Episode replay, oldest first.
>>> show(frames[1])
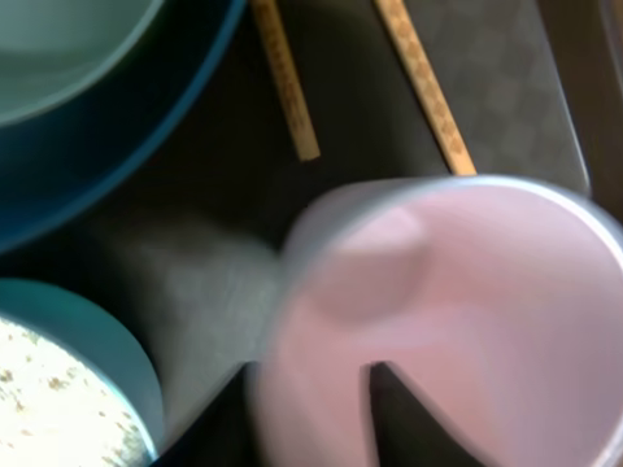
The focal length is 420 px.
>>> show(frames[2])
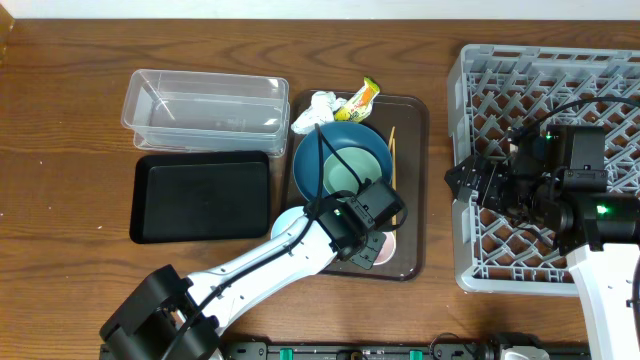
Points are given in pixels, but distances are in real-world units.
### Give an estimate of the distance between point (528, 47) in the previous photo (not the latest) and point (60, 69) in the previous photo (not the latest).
6.1 inches.

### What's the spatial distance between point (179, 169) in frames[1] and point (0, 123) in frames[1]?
2.2 inches.

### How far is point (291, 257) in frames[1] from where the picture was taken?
6.0 inches.

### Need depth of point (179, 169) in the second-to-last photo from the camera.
5.6 inches.

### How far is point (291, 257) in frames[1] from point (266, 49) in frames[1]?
2.8 inches.

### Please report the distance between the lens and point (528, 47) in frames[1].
5.8 inches.

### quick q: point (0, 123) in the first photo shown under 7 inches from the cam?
Yes.

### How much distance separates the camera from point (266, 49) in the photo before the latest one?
5.3 inches.

